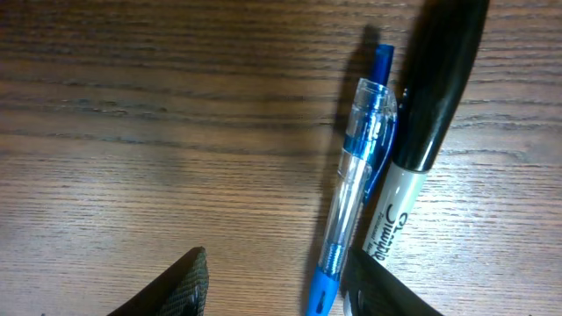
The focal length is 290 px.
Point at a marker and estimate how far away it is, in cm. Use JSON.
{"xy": [443, 58], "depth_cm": 7.8}
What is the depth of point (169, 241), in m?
0.13
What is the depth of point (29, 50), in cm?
9.3
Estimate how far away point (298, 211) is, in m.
0.12
